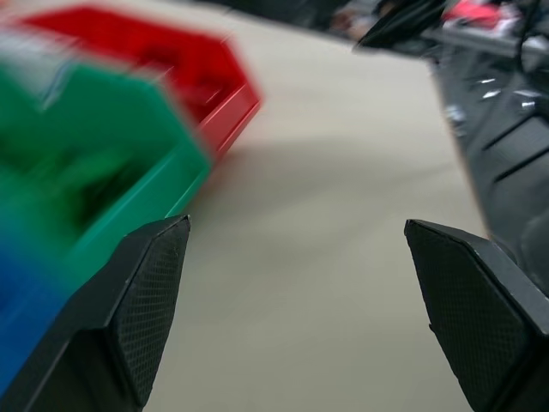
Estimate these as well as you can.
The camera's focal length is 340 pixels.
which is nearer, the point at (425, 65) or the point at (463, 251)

The point at (463, 251) is nearer.

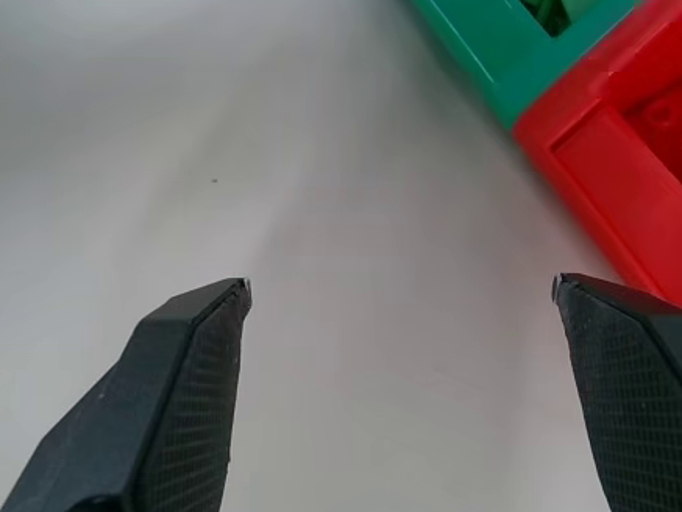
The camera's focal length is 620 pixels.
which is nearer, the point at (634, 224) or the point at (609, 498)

The point at (609, 498) is nearer.

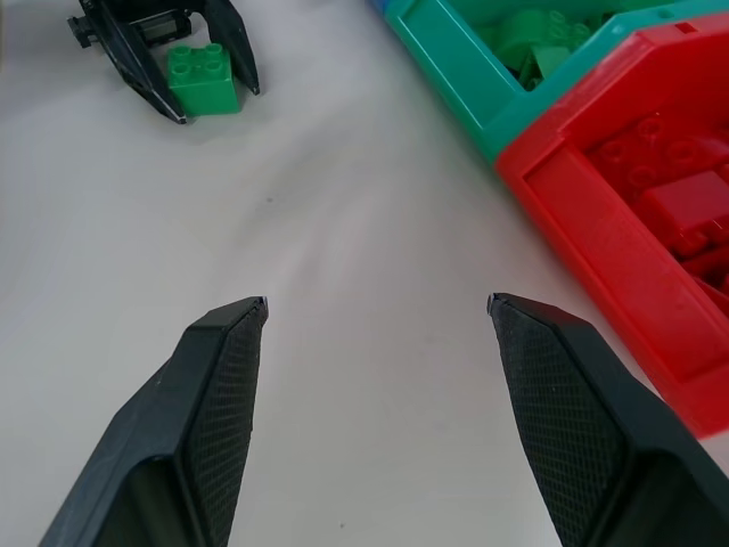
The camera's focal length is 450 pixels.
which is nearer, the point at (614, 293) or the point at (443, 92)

The point at (614, 293) is nearer.

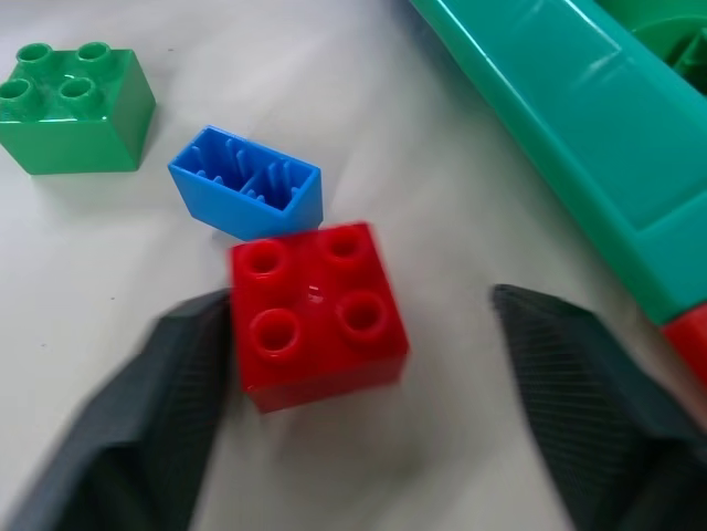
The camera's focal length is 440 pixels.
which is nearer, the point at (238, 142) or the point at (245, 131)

The point at (238, 142) is nearer.

